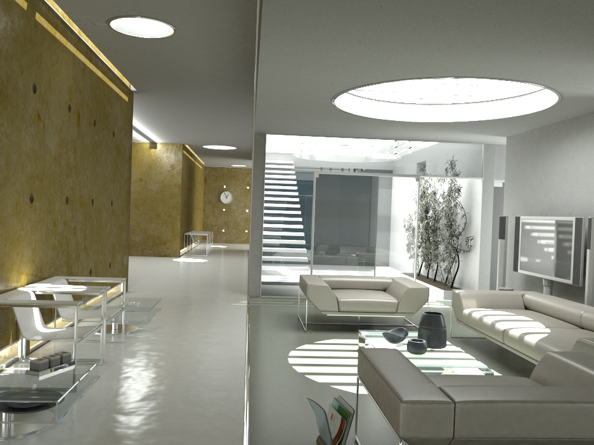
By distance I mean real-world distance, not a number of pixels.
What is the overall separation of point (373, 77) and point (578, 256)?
3.19 m

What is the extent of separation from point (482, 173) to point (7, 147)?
748 cm

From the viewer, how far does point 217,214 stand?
2421 cm

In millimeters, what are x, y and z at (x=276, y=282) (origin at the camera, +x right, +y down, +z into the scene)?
(-338, 992, 9347)

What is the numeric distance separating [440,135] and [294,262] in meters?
3.11

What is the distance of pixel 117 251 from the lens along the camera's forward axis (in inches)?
337

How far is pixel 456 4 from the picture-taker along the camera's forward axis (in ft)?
11.2

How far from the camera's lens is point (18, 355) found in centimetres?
500

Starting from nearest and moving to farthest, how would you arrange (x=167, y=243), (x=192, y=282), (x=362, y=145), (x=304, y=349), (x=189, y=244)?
1. (x=304, y=349)
2. (x=362, y=145)
3. (x=192, y=282)
4. (x=167, y=243)
5. (x=189, y=244)

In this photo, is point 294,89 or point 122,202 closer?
point 294,89

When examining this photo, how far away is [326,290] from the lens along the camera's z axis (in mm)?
6630

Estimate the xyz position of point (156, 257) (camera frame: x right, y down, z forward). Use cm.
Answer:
(-404, 100, 1606)

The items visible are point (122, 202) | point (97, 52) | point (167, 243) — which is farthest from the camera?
point (167, 243)

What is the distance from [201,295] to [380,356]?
20.5 feet

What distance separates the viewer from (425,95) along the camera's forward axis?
7.27 meters

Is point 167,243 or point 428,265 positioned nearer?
point 428,265

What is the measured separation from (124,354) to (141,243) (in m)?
11.2

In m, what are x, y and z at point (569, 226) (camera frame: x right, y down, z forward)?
(3.16, 0.05, 6.57)

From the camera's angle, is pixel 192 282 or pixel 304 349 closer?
pixel 304 349

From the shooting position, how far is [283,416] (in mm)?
3845

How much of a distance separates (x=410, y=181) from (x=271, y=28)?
592 centimetres

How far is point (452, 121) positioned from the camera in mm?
7509

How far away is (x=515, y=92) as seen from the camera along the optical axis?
22.6 feet
